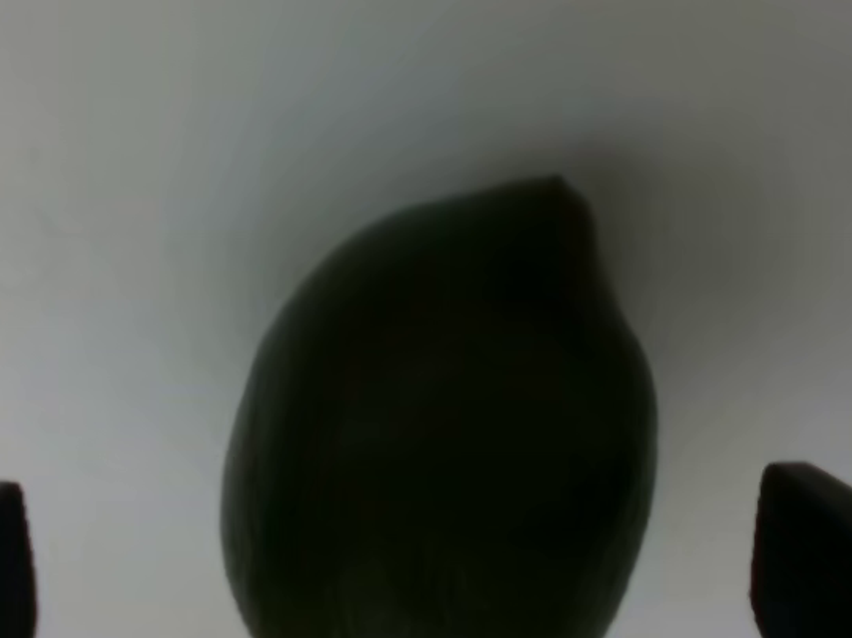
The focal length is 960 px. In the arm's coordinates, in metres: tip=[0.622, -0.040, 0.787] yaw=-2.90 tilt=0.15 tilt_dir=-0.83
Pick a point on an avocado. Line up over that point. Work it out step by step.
Avocado: at (440, 471)
Going straight down, the gripper lands at: (385, 489)
Gap right in the image ≈ 0.007 m
Gap up in the image ≈ 0.001 m
Image right, in the arm's axes = (cos(yaw), sin(yaw)) = (cos(-2.90), sin(-2.90)) = (-0.971, -0.239)
Image up, in the arm's axes = (-sin(yaw), cos(yaw)) = (0.239, -0.971)
Move = gap right * image right + gap up * image up = 0.007 * (-0.971, -0.239) + 0.001 * (0.239, -0.971) = (-0.007, -0.003) m
New position = tip + move = (0.622, -0.040) + (-0.007, -0.003) = (0.615, -0.043) m
Distance to move = sqrt((-0.007)^2 + (-0.003)^2) = 0.008 m
Lined up before the move (within 0.02 m)? 0.008 < 0.02, so yes
